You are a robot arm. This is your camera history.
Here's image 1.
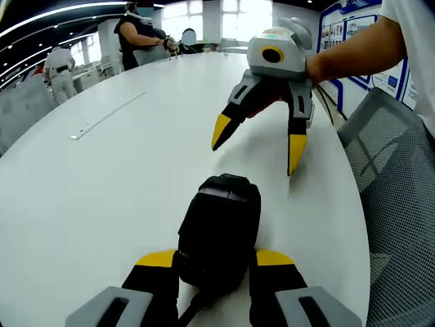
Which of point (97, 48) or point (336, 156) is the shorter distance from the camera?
Point (336, 156).
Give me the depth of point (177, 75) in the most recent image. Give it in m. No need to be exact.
Approximately 0.71 meters.
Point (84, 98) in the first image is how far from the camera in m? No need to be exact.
Approximately 0.61 meters.
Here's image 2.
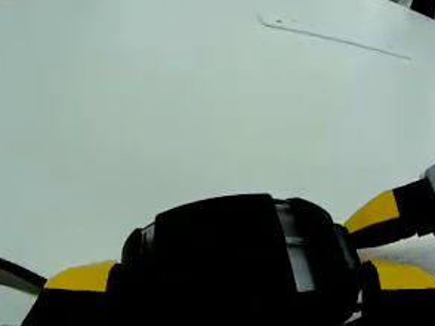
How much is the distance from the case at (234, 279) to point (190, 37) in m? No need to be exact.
Approximately 0.33 meters.
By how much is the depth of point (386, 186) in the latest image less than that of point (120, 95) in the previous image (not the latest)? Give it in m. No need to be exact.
0.31 meters.
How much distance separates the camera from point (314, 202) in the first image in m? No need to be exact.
Approximately 0.20 meters.
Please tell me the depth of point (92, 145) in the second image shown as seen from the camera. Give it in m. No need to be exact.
Approximately 0.21 meters.
